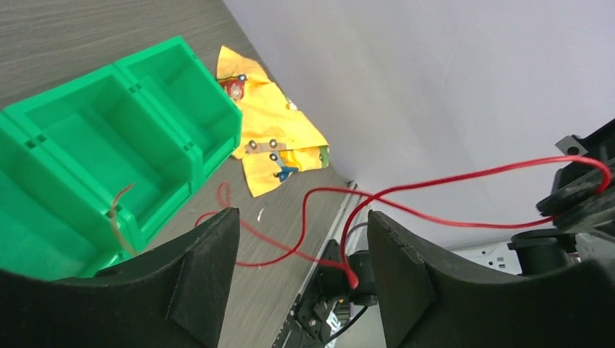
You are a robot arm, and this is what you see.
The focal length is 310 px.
Which object, the point at (38, 106) or the point at (312, 152), has more distance to the camera?
the point at (312, 152)

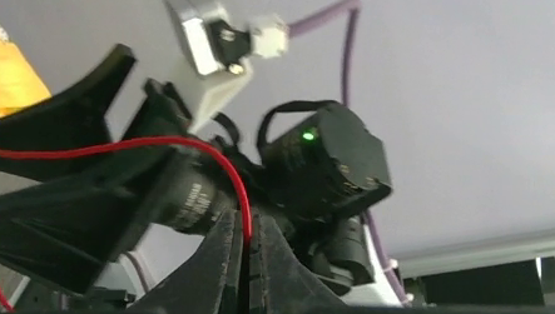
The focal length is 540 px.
Which object, the point at (282, 198) or the point at (271, 252), has more distance to the camera?
the point at (282, 198)

